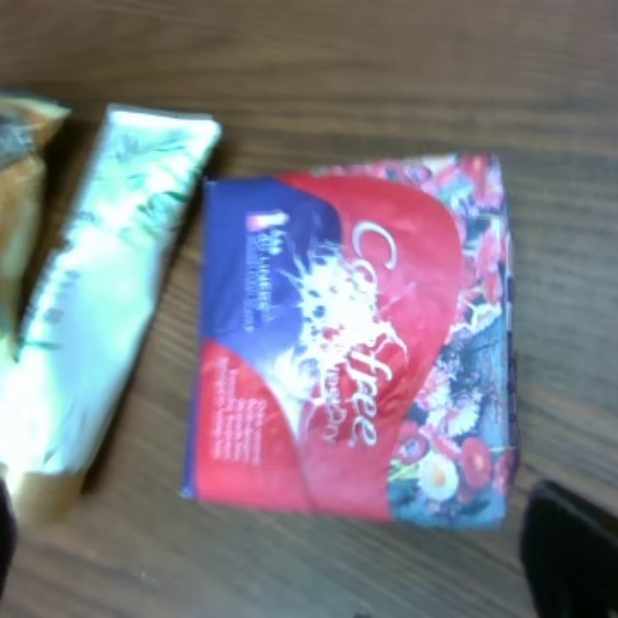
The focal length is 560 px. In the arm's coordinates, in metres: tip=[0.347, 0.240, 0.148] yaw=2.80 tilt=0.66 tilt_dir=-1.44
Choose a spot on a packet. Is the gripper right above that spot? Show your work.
Packet: at (351, 423)
Going straight down, the gripper lands at: (365, 450)
Error right in the image ≈ -0.004 m
Error up in the image ≈ 0.009 m
Image right, in the arm's axes = (cos(yaw), sin(yaw)) = (cos(2.80), sin(2.80)) = (-0.942, 0.335)
Image up, in the arm's axes = (-sin(yaw), cos(yaw)) = (-0.335, -0.942)
Move = error right × image right + error up × image up = -0.004 × (-0.942, 0.335) + 0.009 × (-0.335, -0.942) = (0.001, -0.010) m
Goal = tip + move = (0.347, 0.240) + (0.001, -0.010) = (0.348, 0.230) m
Distance to move = √(0.001² + (-0.010)²) = 0.010 m
Lined up (within 0.02 m)? 0.010 < 0.02, so yes
